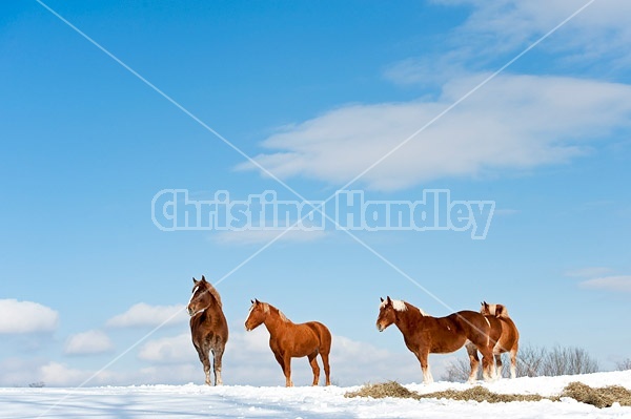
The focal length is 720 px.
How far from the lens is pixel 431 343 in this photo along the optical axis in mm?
13672

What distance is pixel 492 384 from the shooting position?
12.0 metres

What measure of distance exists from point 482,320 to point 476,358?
33.1 inches

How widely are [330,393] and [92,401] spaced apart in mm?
3876

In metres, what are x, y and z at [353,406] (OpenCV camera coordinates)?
(0.39, 2.02, 7.34)

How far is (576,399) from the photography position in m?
9.75

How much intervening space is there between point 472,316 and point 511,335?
6.08 ft

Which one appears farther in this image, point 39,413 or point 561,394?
point 561,394

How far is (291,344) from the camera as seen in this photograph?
14602 millimetres

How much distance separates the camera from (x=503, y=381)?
41.7 ft

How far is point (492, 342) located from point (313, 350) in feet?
12.2

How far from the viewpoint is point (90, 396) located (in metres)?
8.08

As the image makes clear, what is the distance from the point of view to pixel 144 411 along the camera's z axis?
246 inches

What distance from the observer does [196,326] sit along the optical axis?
14.2 m

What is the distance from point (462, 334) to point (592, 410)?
23.0 feet

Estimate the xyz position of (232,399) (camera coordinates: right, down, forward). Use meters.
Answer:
(-0.92, 2.13, 8.02)

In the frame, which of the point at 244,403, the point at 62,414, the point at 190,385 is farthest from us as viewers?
the point at 190,385

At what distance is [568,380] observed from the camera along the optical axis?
39.9 feet

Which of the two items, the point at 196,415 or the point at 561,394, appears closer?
the point at 196,415

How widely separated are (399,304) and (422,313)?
0.51 metres

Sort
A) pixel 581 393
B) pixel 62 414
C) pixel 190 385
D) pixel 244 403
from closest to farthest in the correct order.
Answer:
1. pixel 62 414
2. pixel 244 403
3. pixel 581 393
4. pixel 190 385

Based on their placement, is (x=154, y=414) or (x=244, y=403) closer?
(x=154, y=414)

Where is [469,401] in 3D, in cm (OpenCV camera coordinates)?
(182, 227, 849)
